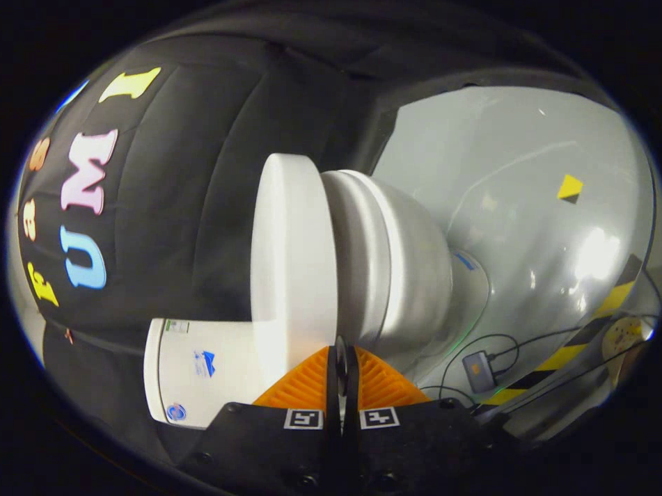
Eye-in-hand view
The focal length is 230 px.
Of the bowl located at 423,275 and the white tank located at 207,376, the more remote from the camera is the white tank.
The camera sees the spot at 468,323 at a depth of 325 millimetres.
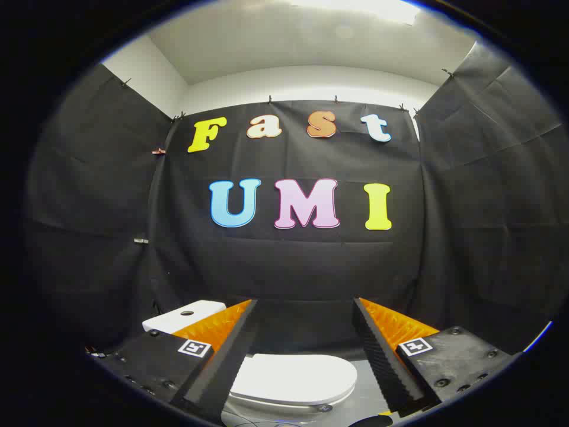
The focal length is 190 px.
Of the booth wall located at 303,267 and the spot at 349,133, the more remote from the camera is the spot at 349,133.
The camera sees the spot at 262,252 at a depth of 994 millimetres.
